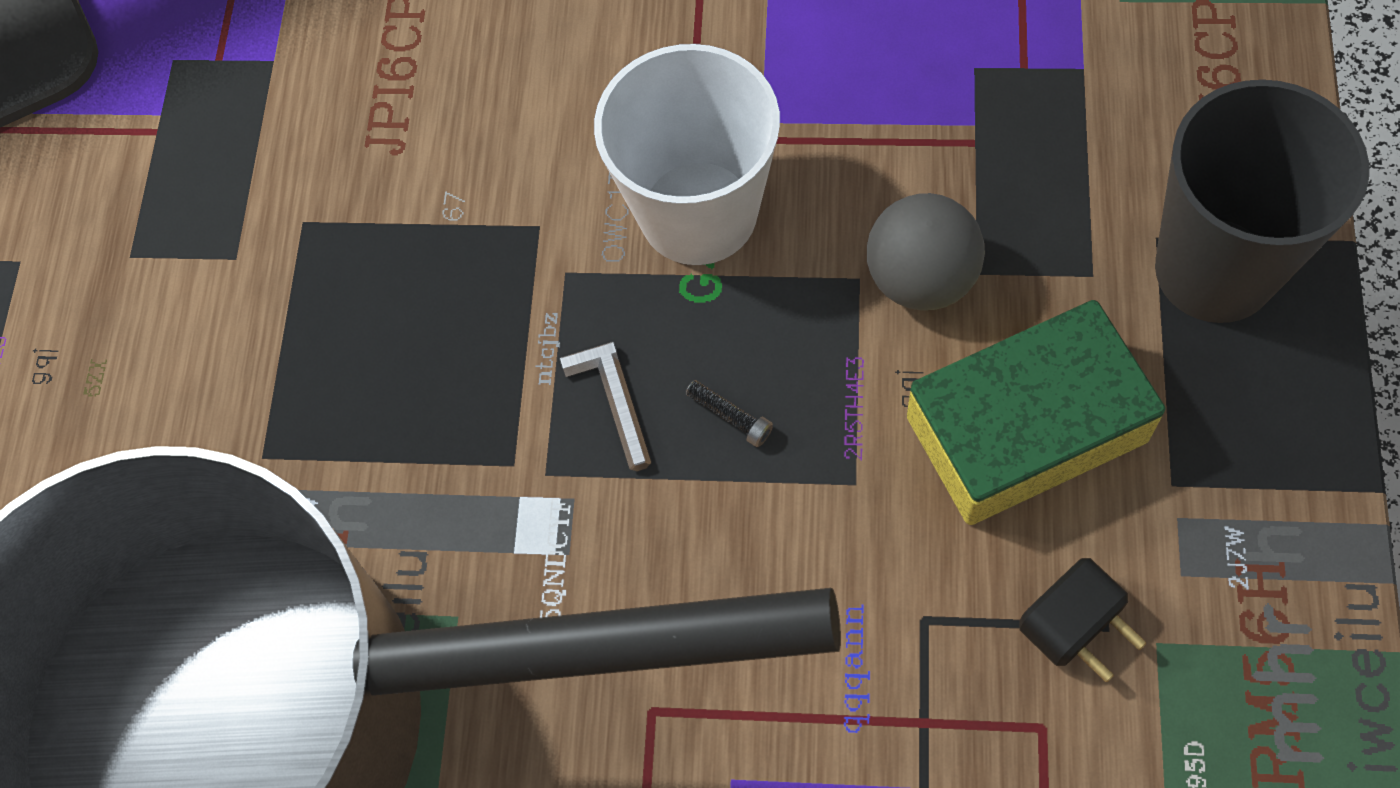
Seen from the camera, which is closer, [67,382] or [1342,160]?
[1342,160]

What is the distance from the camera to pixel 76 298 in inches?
29.10

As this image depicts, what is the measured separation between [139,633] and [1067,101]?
47.8cm

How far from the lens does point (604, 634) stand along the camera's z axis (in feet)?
1.794

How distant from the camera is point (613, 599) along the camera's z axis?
66.6cm

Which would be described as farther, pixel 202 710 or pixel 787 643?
pixel 202 710

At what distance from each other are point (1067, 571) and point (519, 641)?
22.7 centimetres

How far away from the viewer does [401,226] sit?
743 millimetres

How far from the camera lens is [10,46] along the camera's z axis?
30.94 inches

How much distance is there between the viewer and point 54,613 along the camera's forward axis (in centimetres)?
65.7

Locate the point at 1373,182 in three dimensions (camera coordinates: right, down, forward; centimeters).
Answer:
(69.3, -21.8, 164.2)

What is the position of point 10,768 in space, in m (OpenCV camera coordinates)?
(-0.274, 0.149, 0.634)

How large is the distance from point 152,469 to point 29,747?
138mm

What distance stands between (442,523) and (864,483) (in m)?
0.182

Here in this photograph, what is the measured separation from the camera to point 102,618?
0.673 meters

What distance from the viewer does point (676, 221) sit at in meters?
0.673

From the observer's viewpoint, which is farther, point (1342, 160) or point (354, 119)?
point (354, 119)
